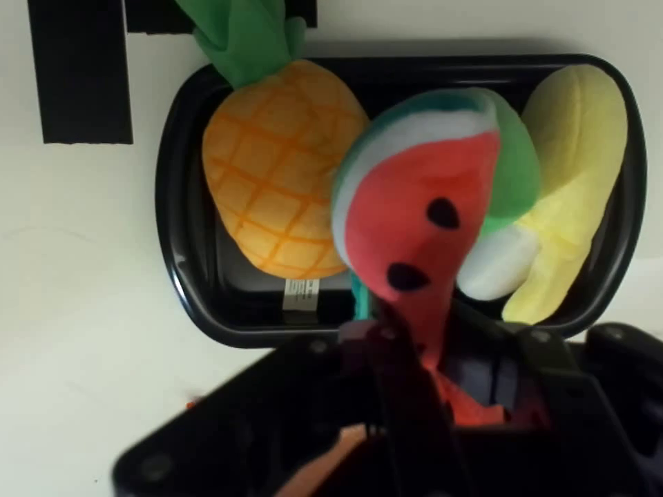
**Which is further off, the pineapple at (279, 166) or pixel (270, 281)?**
pixel (270, 281)

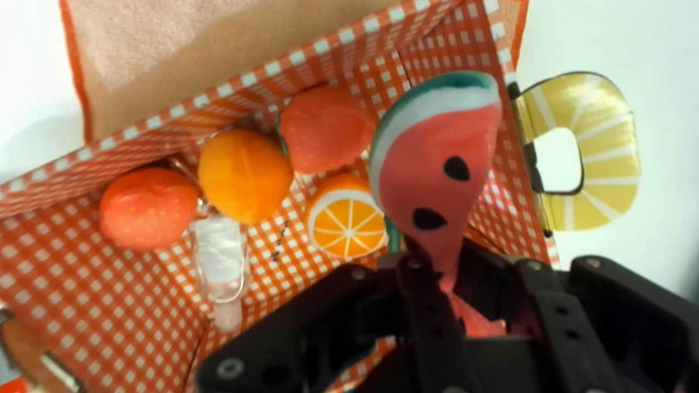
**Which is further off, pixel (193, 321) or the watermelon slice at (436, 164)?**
pixel (193, 321)

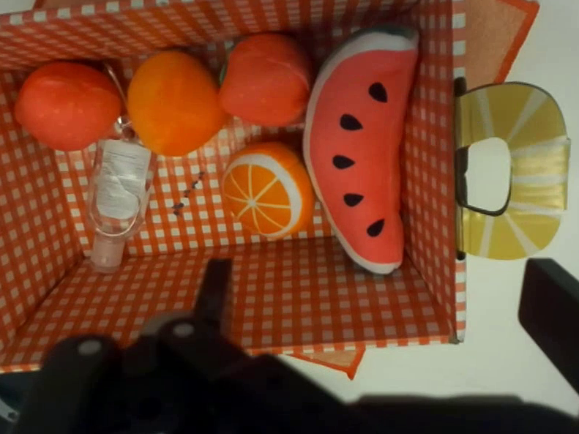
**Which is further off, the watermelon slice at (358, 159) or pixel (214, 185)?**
pixel (214, 185)

